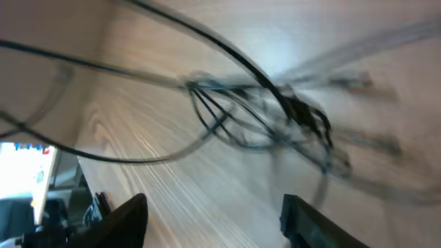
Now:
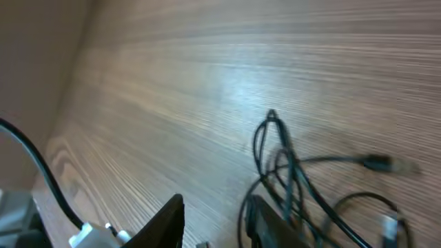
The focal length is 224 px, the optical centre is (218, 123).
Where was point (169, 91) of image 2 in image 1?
[174, 54]
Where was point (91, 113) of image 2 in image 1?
[116, 79]
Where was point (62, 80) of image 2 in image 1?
[94, 52]
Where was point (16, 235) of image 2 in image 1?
[70, 190]
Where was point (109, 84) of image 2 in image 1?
[130, 52]
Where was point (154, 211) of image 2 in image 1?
[159, 157]
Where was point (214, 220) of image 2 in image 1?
[202, 161]
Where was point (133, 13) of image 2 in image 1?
out of view
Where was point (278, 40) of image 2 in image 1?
out of view
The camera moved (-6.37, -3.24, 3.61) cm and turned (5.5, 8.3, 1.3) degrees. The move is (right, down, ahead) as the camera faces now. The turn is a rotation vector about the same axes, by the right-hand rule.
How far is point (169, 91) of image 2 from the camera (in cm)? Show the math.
In image 1: (174, 54)
Lens distortion: small
Corrected for the turn = (174, 54) rotated by (-5.5, -8.3, -1.3) degrees = (139, 76)
Shift in x = 139 - 169 = -30 px
Pixels from centre = 139 - 218 = -79 px
Depth = (focal length × move right - pixels from centre × move ahead) / shift = (224 × (-6.37) - (-79) × 3.61) / (-30) = (-1426.88 - (-285.19)) / (-30) = -1141.69 / (-30) = 38.1 cm
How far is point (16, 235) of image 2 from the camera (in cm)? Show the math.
In image 1: (70, 190)
Lens distortion: small
Corrected for the turn = (70, 190) rotated by (-5.5, -8.3, -1.3) degrees = (13, 228)
Shift in y = 228 - 235 = -7 px, too small to triangulate
Depth by eye ≈ 184.8 cm
